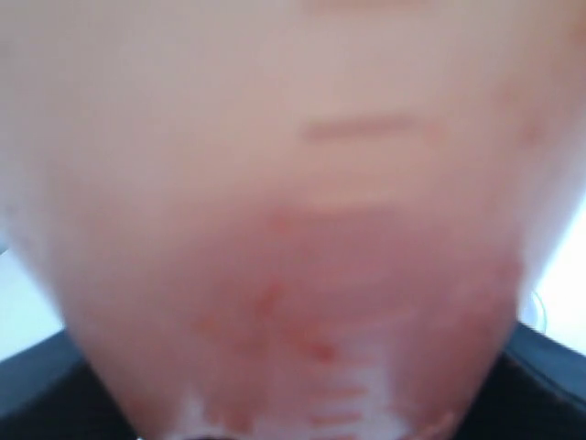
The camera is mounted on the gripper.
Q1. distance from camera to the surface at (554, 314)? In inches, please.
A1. 10.8 inches

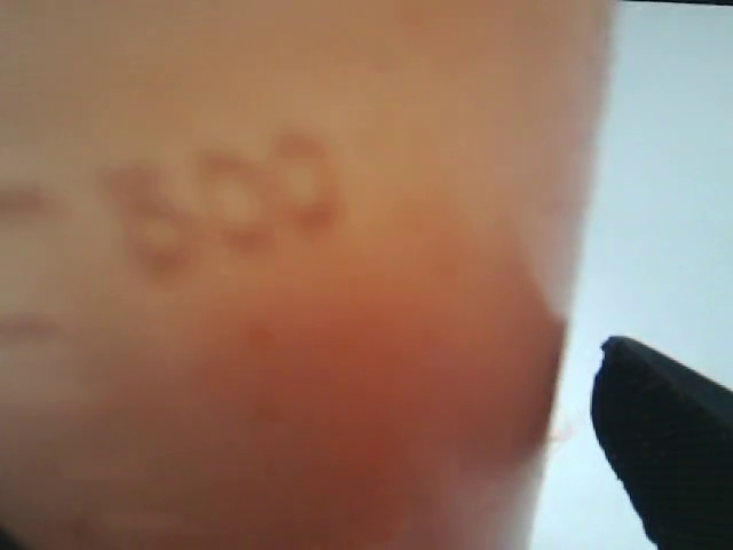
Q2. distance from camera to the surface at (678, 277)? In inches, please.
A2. 7.7 inches

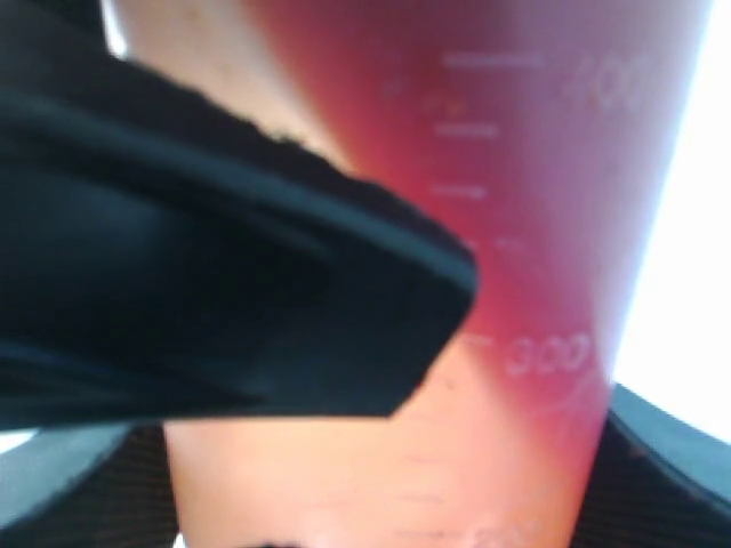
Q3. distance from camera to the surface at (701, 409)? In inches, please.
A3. 13.9 inches

